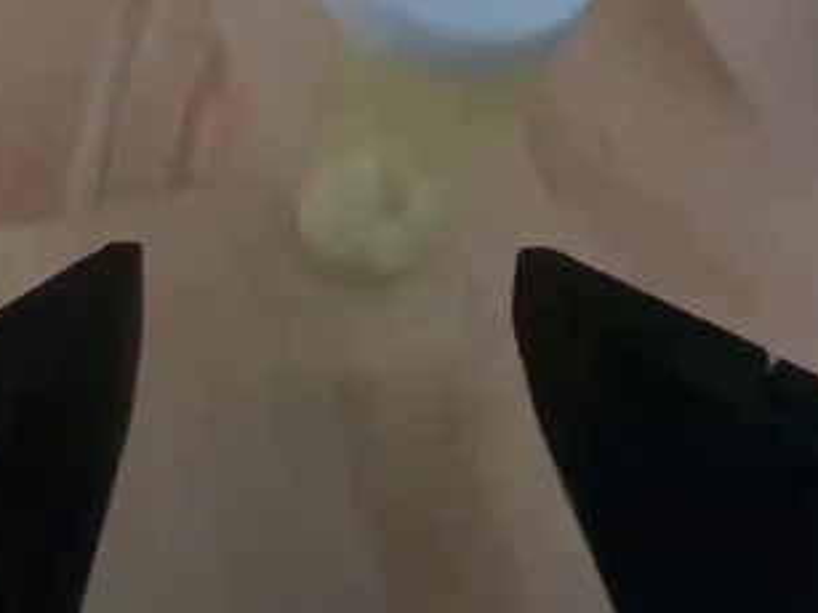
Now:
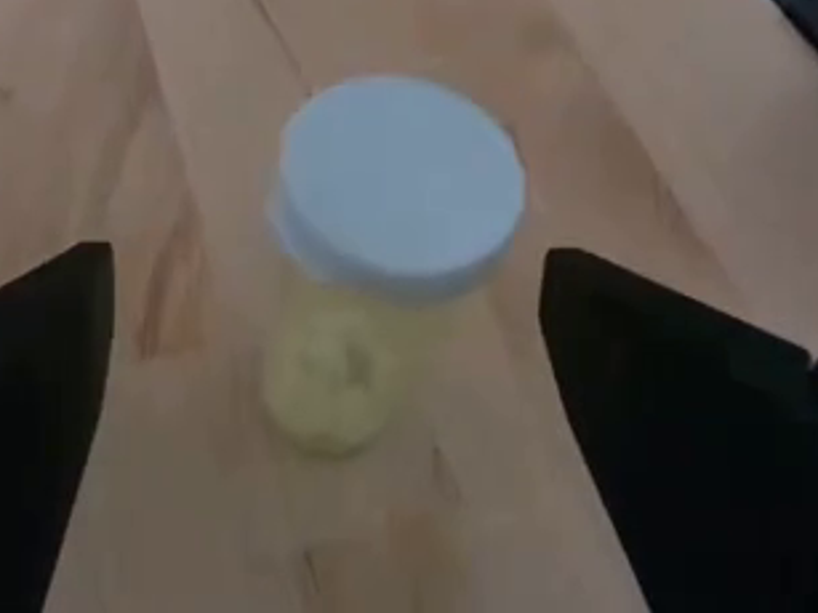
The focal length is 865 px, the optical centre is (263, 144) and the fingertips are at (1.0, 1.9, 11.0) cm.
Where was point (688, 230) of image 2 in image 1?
[738, 94]
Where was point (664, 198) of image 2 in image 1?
[713, 63]
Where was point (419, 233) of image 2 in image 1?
[487, 1]
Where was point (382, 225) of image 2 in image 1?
out of view
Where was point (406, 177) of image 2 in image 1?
out of view
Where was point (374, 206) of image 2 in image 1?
out of view
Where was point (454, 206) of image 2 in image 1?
out of view
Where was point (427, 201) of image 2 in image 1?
out of view
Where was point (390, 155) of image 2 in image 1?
out of view
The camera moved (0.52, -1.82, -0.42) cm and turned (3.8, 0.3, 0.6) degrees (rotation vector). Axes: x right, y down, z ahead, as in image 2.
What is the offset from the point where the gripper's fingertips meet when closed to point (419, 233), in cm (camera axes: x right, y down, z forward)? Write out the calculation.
Match in image 1: (487, 1)
Lens distortion: small
With the camera's turn undone = (487, 1) rotated by (-3.8, -0.3, -0.6) degrees = (479, 57)
Shift in y = 57 - 233 = -176 px
Pixels from centre = 57 - 144 = -87 px
Depth = (focal length * move down - pixels from centre * move ahead) / shift = (865 * (-1.82) - (-87) * (-0.42)) / (-176) = (-1574.3 - 36.54) / (-176) = -1610.84 / (-176) = 9.2 cm
Right of the camera = (x - centre x) * depth / focal length = (419 - 263) * 9.2 / 865 = 1.7 cm
Down from the camera = (y - centre y) * depth / focal length = (233 - 144) * 9.2 / 865 = 0.9 cm
Offset = (right, down, depth) - fingertips = (1.7, 0.9, 9.2) - (1.0, 1.9, 11.0) = (0.7, -1.0, -1.8) cm
If I closed now, would that point be between the fingertips? maybe
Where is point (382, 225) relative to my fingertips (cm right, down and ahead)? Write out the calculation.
Match in image 1: out of view, so can't triangulate
Depth by eye ~ 9.1 cm
Right of the camera = (x - centre x) * depth / focal length = (382 - 263) * 9.1 / 865 = 1.3 cm
Down from the camera = (y - centre y) * depth / focal length = (225 - 144) * 9.1 / 865 = 0.9 cm
Offset = (right, down, depth) - fingertips = (1.3, 0.9, 9.1) - (1.0, 1.9, 11.0) = (0.3, -1.0, -1.9) cm
If I closed now, would that point be between the fingertips? maybe
